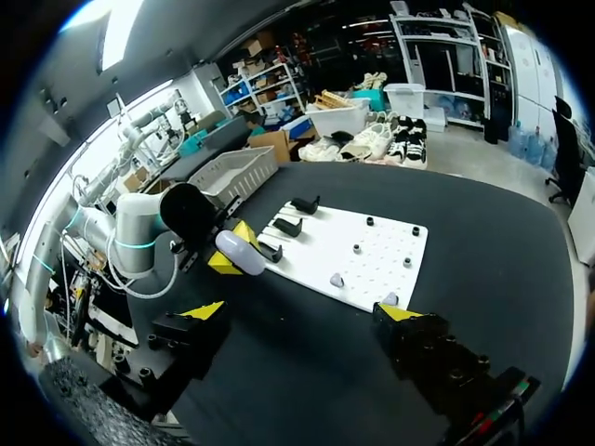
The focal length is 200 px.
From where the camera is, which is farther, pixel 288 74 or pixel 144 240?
pixel 288 74

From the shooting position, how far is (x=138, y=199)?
273mm

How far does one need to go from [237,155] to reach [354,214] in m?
0.553

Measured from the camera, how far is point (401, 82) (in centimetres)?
230.3

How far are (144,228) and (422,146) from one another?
105.5 centimetres

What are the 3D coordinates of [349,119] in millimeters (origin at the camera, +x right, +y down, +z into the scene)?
(302, -726, 1072)

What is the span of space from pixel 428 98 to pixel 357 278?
3.254m

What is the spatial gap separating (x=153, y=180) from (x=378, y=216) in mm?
3110

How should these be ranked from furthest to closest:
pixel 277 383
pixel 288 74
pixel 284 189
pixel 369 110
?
pixel 288 74, pixel 369 110, pixel 284 189, pixel 277 383

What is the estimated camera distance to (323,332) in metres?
0.235

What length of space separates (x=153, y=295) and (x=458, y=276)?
25.23 inches

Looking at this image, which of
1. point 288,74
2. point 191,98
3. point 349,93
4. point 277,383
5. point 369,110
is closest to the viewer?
point 277,383

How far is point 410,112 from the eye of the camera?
103.2 cm

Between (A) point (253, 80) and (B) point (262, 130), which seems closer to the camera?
(B) point (262, 130)

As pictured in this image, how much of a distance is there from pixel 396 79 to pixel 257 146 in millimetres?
2865

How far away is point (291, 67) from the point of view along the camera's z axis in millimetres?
2507

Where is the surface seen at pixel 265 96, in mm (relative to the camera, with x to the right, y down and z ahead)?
(-736, -2801, 3245)

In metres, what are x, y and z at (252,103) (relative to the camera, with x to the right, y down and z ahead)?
(-1.103, -2.918, 3.613)

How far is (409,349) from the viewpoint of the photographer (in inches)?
2.41

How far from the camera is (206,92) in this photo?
11.668ft

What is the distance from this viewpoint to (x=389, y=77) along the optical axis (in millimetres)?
2371

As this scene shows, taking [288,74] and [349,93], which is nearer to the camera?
[349,93]

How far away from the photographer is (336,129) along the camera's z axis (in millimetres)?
1194
